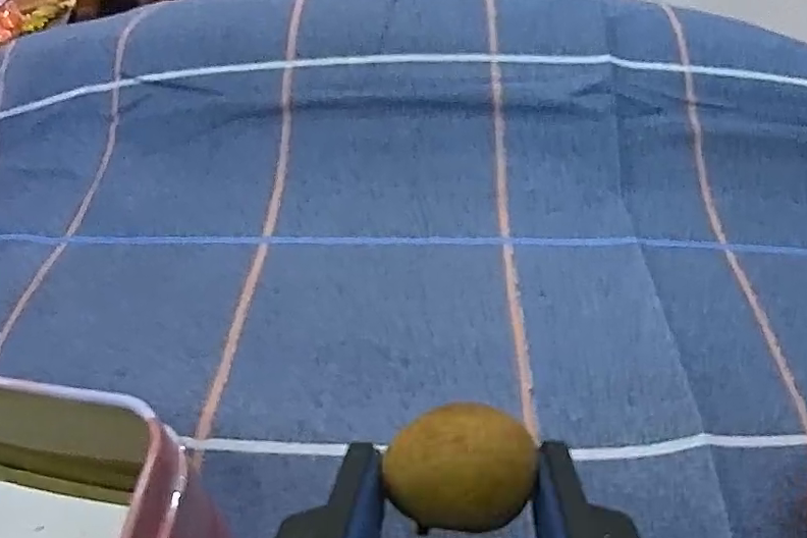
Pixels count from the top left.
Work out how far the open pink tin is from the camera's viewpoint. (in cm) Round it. approx. 10cm
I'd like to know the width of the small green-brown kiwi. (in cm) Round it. approx. 3cm
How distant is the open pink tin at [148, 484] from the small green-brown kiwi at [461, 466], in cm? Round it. approx. 6cm
